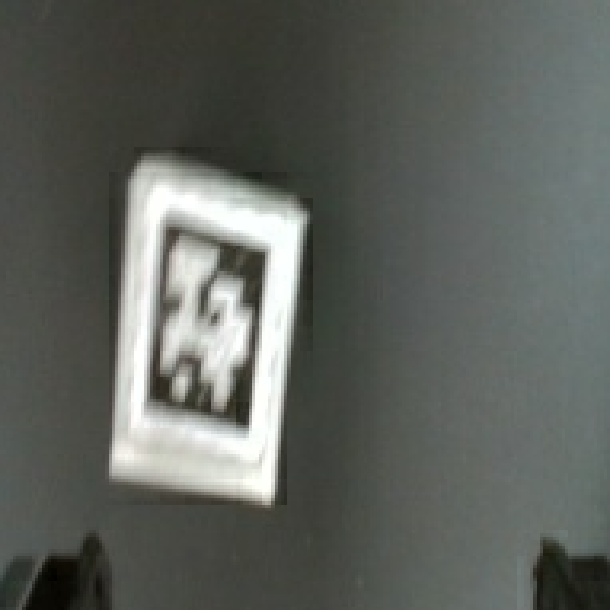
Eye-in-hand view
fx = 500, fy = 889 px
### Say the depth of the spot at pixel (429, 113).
123 mm

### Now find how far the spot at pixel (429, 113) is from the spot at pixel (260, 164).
41 mm

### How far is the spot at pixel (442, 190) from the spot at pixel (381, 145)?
16 mm

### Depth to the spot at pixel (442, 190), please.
125 mm

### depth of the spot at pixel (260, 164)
120 mm

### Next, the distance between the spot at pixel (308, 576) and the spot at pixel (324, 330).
37 mm

